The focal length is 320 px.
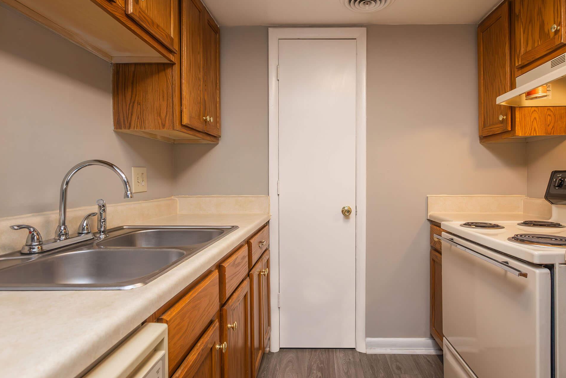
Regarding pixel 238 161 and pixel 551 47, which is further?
pixel 238 161

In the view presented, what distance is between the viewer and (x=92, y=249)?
3.63 ft

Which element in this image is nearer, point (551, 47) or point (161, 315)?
point (161, 315)

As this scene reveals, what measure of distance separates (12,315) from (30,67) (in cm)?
92

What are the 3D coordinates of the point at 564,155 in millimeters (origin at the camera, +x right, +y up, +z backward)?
(1572, 188, -1655)

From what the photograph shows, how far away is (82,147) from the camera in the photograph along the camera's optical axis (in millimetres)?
1369

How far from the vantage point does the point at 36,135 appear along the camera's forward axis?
3.81 feet

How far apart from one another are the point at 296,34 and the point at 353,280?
1640 mm

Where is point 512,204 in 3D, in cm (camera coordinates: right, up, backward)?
(150, -10, -198)

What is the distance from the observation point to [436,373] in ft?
5.89

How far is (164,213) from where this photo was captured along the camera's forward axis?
2.01 meters

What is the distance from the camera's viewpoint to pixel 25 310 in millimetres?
598

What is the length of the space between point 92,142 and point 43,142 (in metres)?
0.25

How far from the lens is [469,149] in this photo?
79.1 inches

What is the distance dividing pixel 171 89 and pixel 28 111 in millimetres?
558

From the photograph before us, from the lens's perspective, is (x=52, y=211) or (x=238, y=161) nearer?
(x=52, y=211)

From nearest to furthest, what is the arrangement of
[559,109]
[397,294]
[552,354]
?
[552,354] → [559,109] → [397,294]

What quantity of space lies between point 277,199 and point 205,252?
1144 millimetres

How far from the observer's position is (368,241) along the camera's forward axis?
2074mm

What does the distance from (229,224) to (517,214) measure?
1.79 metres

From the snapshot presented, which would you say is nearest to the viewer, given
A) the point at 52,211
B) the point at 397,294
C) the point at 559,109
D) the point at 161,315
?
the point at 161,315

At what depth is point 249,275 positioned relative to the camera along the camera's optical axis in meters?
1.56

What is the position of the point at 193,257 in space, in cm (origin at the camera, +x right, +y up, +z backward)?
(-25, -19, -94)
